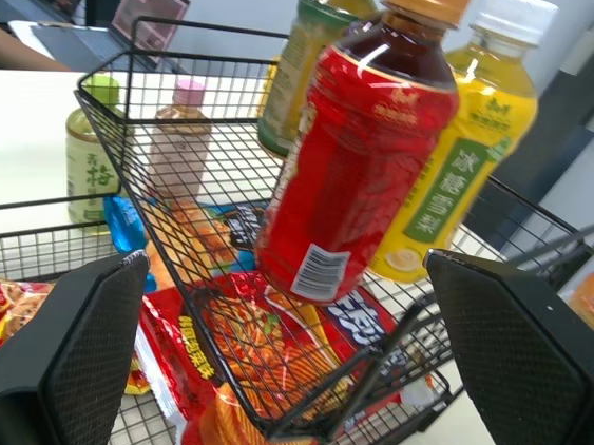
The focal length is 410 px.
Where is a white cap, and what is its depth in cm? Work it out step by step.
Location: (511, 14)
Edge pixels: (483, 5), (549, 26)
Size in pixels = √((549 − 483)² + (26 − 5)²) = 69 px
Real size ≈ 2.8 cm
Depth = focal length × real size / size in pixels = 410 × 2.8 / 69 = 16.6 cm
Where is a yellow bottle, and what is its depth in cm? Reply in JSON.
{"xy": [494, 117], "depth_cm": 18.1}
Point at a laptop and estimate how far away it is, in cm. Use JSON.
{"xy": [79, 47], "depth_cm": 112.6}
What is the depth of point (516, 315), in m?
0.071
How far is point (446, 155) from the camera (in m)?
0.194
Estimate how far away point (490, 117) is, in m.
0.181
